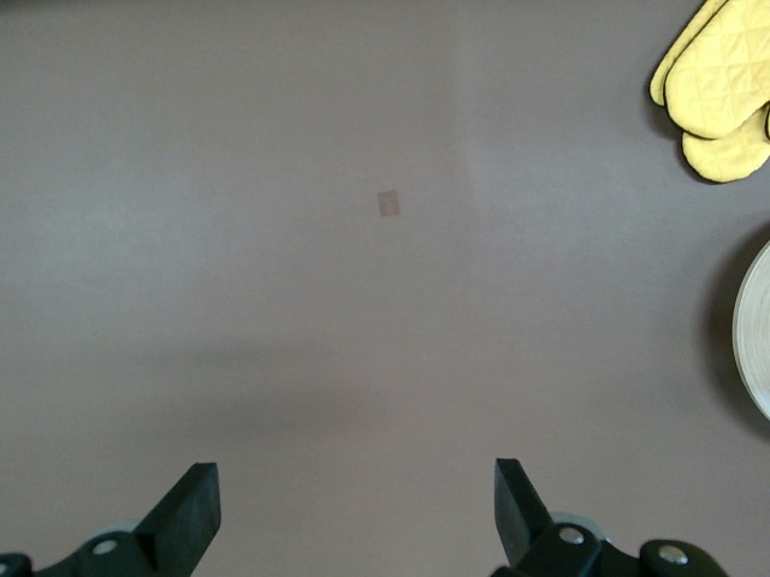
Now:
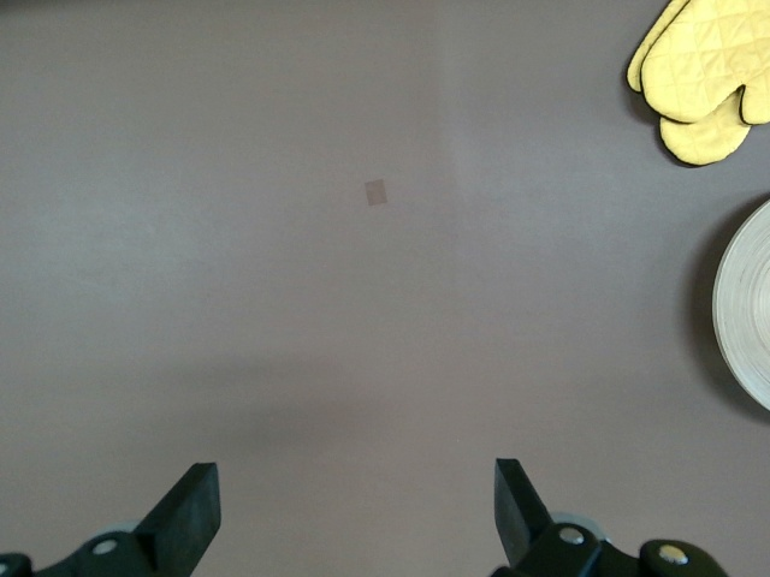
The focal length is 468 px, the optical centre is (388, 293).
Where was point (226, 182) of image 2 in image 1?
[235, 189]
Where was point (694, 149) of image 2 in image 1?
[717, 166]
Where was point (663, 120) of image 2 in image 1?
[686, 136]
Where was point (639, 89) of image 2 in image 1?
[662, 103]
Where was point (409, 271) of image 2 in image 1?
[421, 284]
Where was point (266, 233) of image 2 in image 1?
[275, 243]
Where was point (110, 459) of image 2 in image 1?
[111, 470]
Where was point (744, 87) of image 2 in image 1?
[769, 103]
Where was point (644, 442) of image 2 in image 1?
[657, 464]
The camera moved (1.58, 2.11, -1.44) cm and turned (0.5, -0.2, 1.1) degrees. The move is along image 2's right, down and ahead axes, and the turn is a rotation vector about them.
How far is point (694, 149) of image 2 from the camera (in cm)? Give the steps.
In image 1: (717, 166)
Lens distortion: small
With the camera's turn undone = (717, 166) rotated by (-0.5, 0.2, -1.1) degrees = (716, 164)
Shift in x = 716 − 694 = 22 px
Pixels from centre = 716 − 388 = 328 px
Depth = (focal length × move right − pixels from centre × move ahead) ÷ shift = (468 × 1.58 − 328 × (-1.44)) ÷ 22 = (739.44 − (-472.32)) ÷ 22 = 1211.76 ÷ 22 = 55.1 cm
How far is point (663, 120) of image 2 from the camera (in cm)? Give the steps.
In image 1: (686, 136)
Lens distortion: small
With the camera's turn undone = (686, 136) rotated by (-0.5, 0.2, -1.1) degrees = (684, 134)
Shift in x = 684 − 663 = 21 px
Pixels from centre = 684 − 388 = 296 px
Depth = (focal length × move right − pixels from centre × move ahead) ÷ shift = (468 × 1.58 − 296 × (-1.44)) ÷ 21 = (739.44 − (-426.24)) ÷ 21 = 1165.68 ÷ 21 = 55.5 cm
